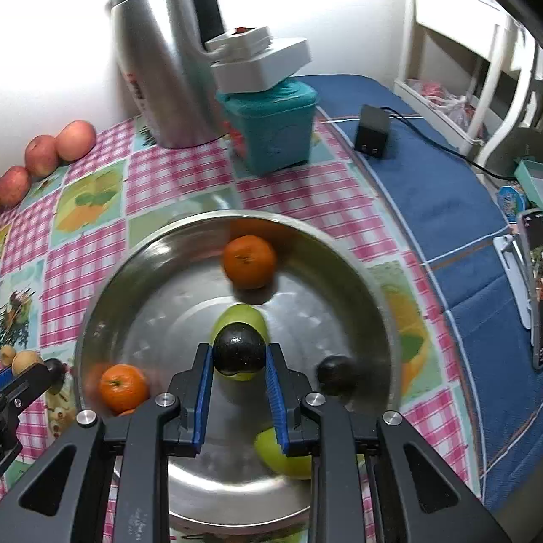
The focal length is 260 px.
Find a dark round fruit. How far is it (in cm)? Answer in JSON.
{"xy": [238, 344], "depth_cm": 11.6}
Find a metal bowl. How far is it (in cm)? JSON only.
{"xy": [158, 306], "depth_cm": 20.9}
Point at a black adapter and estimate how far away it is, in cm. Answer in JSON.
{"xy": [374, 121], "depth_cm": 21.6}
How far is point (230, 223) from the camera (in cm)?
19.6
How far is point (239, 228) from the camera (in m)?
0.196
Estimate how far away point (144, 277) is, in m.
0.204
